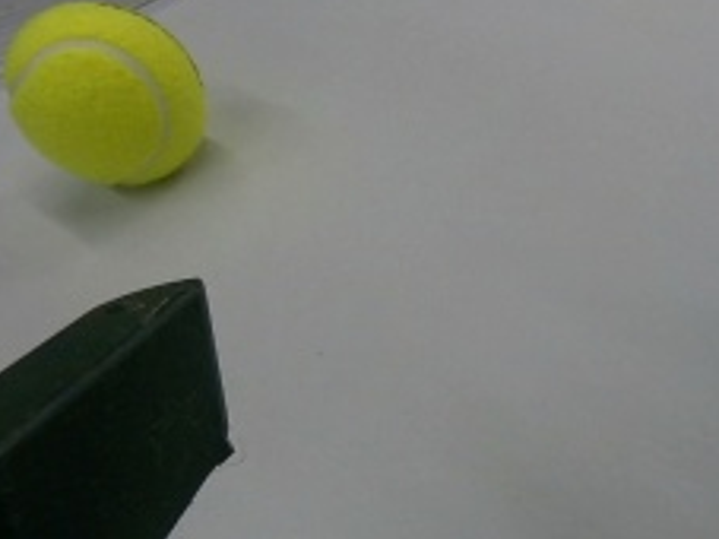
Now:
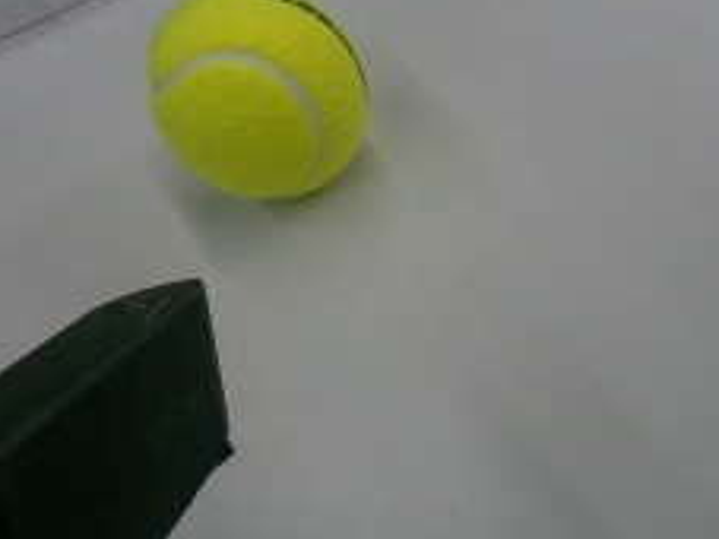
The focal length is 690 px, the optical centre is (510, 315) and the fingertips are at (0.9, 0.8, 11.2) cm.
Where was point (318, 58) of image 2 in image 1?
[149, 41]
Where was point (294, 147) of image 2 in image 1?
[139, 114]
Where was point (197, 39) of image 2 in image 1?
[43, 36]
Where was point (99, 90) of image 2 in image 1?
out of view
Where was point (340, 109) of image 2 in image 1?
[176, 83]
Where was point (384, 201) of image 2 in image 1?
[237, 186]
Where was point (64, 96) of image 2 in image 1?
out of view
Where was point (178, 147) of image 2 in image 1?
[36, 136]
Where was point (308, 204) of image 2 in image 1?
[163, 191]
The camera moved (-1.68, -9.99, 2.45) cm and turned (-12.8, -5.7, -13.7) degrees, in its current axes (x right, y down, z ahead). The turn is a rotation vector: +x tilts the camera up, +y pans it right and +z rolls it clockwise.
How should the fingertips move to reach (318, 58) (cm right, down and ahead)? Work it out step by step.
In image 1: (149, 41)
Lens distortion: small
Corrected for the turn = (149, 41) rotated by (12.8, 5.7, 13.7) degrees = (289, -221)
Parallax in y = -221 - 58 = -279 px
Pixels from centre = -221 - 315 = -536 px
Depth = (focal length * move down - pixels from centre * move ahead) / parallax = (690 * (-9.99) - (-536) * 2.45) / (-279) = (-6893.1 - (-1313.2)) / (-279) = -5579.9 / (-279) = 20.0 cm
Right of the camera = (x - centre x) * depth / focal length = (318 - 510) * 20.0 / 690 = -5.6 cm
Down from the camera = (y - centre y) * depth / focal length = (58 - 315) * 20.0 / 690 = -7.4 cm
Offset = (right, down, depth) - fingertips = (-5.6, -7.4, 20.0) - (0.9, 0.8, 11.2) = (-6.5, -8.2, 8.8) cm
Between the fingers? no
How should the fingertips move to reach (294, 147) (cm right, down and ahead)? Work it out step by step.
In image 1: (139, 114)
Lens distortion: small
Corrected for the turn = (139, 114) rotated by (12.8, 5.7, 13.7) degrees = (268, -136)
Parallax in y = -136 - 147 = -283 px
Pixels from centre = -136 - 315 = -451 px
Depth = (focal length * move down - pixels from centre * move ahead) / parallax = (690 * (-9.99) - (-451) * 2.45) / (-283) = (-6893.1 - (-1104.95)) / (-283) = -5788.15 / (-283) = 20.5 cm
Right of the camera = (x - centre x) * depth / focal length = (294 - 510) * 20.5 / 690 = -6.4 cm
Down from the camera = (y - centre y) * depth / focal length = (147 - 315) * 20.5 / 690 = -5.0 cm
Offset = (right, down, depth) - fingertips = (-6.4, -5.0, 20.5) - (0.9, 0.8, 11.2) = (-7.3, -5.8, 9.3) cm
Between the fingers? no
